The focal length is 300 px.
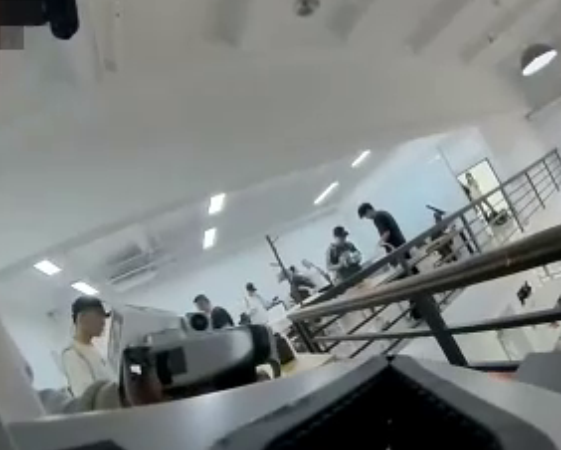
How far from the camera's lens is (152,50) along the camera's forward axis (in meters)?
2.578

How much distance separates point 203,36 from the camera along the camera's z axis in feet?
8.801

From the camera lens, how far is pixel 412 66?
3.821 m

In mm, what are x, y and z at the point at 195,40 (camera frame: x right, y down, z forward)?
(-882, -1670, 2691)

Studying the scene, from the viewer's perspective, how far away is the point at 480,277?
2.351 feet

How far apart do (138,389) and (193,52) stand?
3.208 m

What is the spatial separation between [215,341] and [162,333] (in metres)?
0.084

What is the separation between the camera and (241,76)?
3.075 metres

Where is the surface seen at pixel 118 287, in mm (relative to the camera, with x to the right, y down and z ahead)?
(-3668, 1359, 6893)

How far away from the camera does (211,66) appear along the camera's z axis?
2.961m

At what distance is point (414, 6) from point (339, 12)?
3.515ft

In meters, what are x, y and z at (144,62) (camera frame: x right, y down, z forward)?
(-1.309, -1.409, 2.637)

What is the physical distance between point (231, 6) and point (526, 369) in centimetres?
318.1

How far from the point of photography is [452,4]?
2997mm

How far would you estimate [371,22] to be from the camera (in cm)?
321.6

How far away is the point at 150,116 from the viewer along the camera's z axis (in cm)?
278.7
